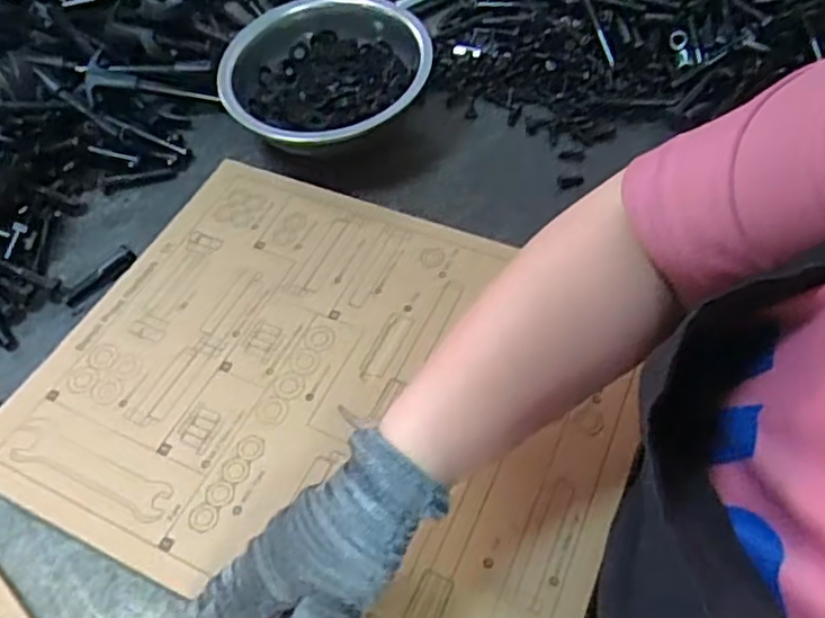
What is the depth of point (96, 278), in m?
0.56
